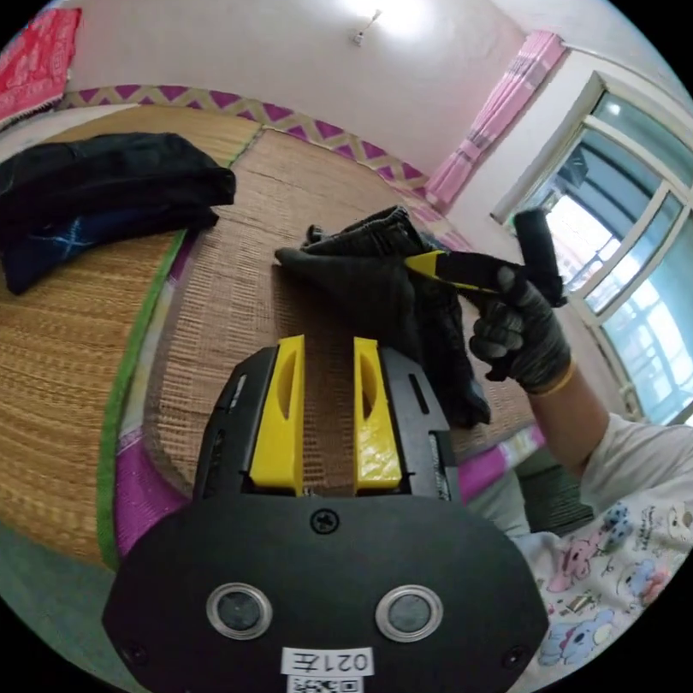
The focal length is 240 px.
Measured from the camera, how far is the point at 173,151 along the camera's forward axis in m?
0.24

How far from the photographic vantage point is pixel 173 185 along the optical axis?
243mm

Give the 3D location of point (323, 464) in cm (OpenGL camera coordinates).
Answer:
(-2.3, -12.3, -23.4)

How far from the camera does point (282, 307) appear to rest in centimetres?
33.4

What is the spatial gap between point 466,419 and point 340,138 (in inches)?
81.90

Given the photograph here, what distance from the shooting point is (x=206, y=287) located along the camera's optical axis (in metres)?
0.28

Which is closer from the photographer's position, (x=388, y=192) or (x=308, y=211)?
(x=308, y=211)

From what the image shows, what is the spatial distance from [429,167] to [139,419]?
2500mm

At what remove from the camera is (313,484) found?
216 millimetres

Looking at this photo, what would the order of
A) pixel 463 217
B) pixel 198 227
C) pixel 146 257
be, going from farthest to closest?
pixel 463 217 > pixel 198 227 > pixel 146 257

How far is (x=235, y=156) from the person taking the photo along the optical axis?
23.91 inches

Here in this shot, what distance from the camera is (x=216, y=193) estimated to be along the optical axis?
0.30m

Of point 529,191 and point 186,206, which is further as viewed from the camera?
point 529,191

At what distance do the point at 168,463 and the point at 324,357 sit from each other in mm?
218

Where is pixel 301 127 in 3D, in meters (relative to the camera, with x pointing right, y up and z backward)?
(-0.319, 1.640, -1.339)

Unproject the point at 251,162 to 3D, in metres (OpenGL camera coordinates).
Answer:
(-0.323, 0.632, -0.641)

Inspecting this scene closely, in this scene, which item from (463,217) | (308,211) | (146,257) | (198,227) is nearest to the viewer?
(146,257)

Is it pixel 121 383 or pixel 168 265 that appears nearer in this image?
pixel 121 383

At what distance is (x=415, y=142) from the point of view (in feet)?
5.08

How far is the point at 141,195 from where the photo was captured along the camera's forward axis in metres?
0.21

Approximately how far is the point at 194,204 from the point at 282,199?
31.5 cm

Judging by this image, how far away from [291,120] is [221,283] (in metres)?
1.87

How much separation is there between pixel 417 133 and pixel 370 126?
0.41 m
